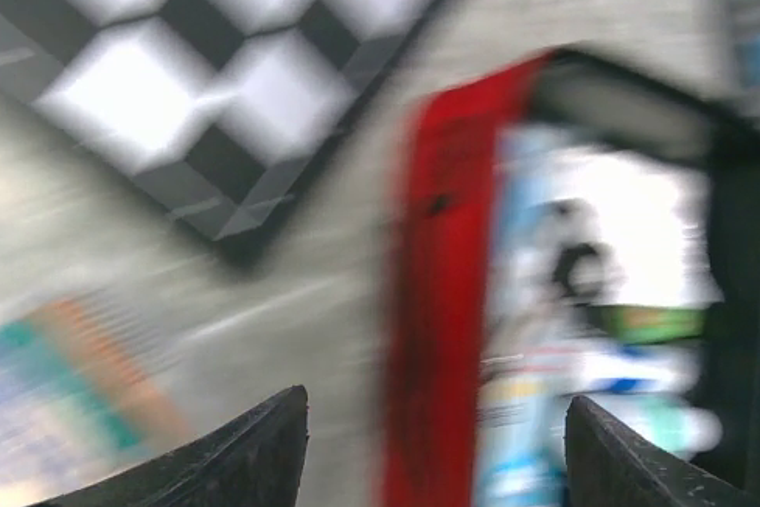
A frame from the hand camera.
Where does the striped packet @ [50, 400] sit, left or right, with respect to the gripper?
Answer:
Left
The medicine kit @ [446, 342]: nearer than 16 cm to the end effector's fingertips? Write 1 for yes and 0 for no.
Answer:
1
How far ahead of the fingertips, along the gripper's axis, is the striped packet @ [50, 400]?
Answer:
About 0.036 m
